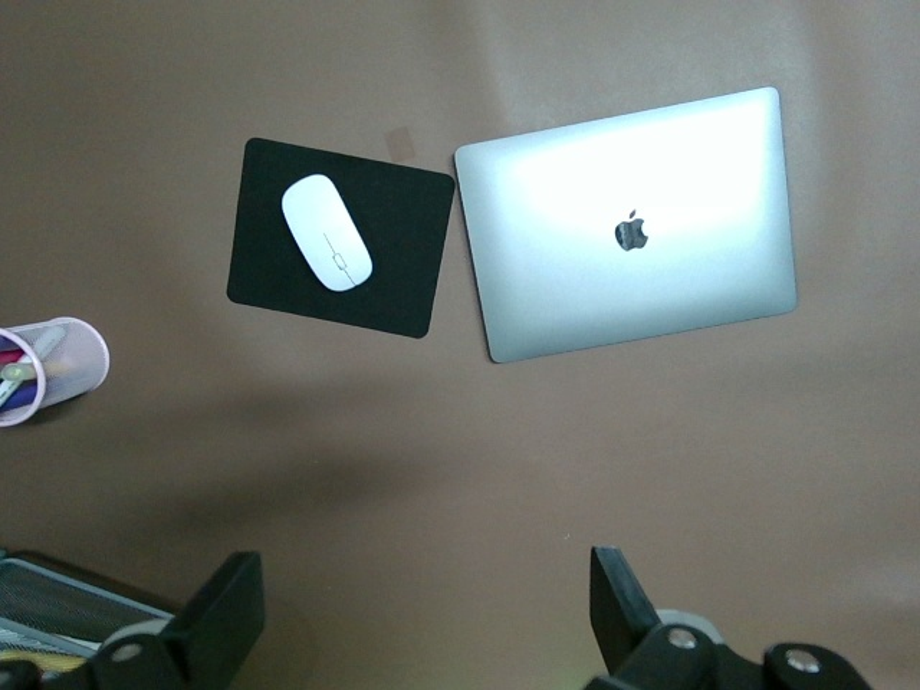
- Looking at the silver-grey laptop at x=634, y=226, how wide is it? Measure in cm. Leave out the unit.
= 20.7
